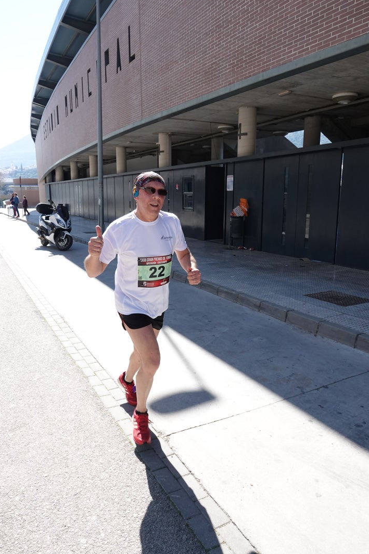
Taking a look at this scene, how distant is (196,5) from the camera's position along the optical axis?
39.4 ft

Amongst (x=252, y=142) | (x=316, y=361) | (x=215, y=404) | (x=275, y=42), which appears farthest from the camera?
(x=252, y=142)

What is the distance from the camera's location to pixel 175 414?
3.72 metres

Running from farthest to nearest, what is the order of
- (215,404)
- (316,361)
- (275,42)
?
1. (275,42)
2. (316,361)
3. (215,404)

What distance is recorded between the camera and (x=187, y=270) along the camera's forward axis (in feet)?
11.3

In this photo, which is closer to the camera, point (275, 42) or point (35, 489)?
point (35, 489)

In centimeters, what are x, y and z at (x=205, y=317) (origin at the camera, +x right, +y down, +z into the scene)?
(33, 64, 673)

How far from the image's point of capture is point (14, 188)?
71.1 m

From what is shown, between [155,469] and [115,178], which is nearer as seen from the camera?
[155,469]

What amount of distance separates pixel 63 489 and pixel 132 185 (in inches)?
743

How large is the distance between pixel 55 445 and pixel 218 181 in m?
12.9

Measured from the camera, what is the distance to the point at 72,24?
23.2 metres

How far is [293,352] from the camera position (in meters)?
5.17

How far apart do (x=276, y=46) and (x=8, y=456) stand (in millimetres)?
9387

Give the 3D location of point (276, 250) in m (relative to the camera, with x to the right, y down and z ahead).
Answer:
(2.65, -0.75, 12.21)

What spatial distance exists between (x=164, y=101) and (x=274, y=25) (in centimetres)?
568

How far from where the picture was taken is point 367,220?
9.36 metres

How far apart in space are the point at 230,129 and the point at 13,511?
1654 centimetres

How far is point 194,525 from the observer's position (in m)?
2.44

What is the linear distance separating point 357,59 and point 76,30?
20318mm

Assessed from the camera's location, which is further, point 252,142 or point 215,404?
point 252,142

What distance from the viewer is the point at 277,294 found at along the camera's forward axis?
7.41 metres

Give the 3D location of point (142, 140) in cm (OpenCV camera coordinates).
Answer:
(-206, -676, 2097)
